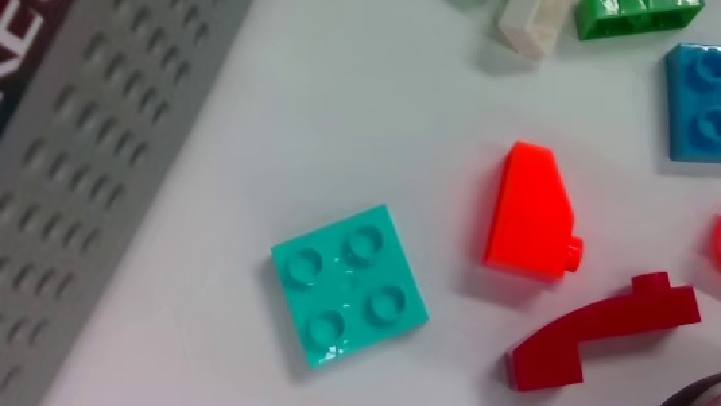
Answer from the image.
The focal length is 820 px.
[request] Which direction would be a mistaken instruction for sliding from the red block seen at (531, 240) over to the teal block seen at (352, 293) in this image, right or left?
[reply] right
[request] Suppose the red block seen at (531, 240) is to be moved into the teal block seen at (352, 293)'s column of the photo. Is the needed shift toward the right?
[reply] no
